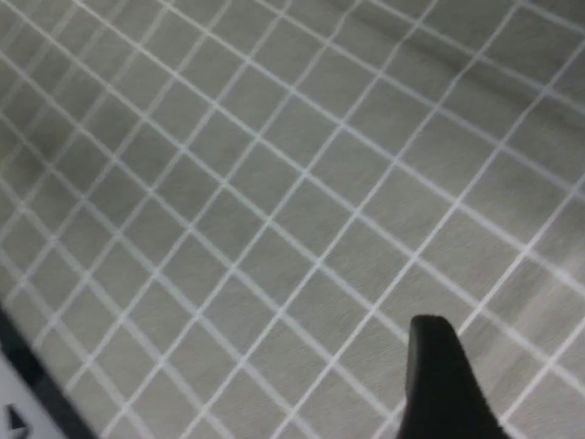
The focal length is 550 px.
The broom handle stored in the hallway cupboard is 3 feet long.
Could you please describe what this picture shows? It shows a grey surface crossed by a grid of pale lines, with a dark, rounded object at the bottom and part of a light and dark object in the lower left corner.
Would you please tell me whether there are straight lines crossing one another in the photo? Yes, there are.
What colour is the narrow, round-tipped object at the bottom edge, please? Black.
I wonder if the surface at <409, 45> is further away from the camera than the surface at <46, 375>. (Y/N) N
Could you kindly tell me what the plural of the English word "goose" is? Geese.
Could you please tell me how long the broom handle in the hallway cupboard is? 3 feet.
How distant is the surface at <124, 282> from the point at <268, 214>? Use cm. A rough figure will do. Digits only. 12
